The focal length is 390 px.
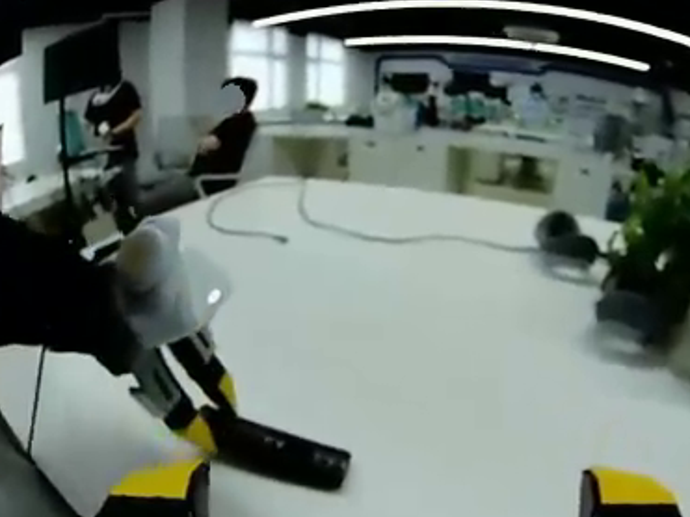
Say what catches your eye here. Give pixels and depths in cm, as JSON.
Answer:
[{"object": "table", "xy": [536, 415], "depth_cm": 34.1}, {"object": "remote control", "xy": [281, 450], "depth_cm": 29.4}]

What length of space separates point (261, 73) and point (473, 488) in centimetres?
496.0

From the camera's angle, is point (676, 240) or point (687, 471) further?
point (676, 240)

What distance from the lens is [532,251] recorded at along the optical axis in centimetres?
73.5

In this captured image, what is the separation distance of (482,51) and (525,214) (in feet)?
13.62

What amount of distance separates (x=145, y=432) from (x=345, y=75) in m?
5.25

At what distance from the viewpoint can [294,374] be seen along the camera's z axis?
1.387 ft

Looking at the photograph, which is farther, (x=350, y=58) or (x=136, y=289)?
(x=350, y=58)

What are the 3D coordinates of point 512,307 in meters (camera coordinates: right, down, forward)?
(0.245, 0.072, 0.537)

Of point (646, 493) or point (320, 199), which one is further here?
point (320, 199)

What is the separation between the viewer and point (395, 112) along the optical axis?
2.92 meters

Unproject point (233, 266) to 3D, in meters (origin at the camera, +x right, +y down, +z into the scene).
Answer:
(-0.203, 0.014, 0.696)

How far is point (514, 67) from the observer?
3.96 meters

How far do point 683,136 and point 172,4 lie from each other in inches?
212.69

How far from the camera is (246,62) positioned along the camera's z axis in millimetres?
4203

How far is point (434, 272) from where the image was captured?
65.4cm

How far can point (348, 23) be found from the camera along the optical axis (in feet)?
15.14

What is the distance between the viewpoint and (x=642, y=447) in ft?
0.90
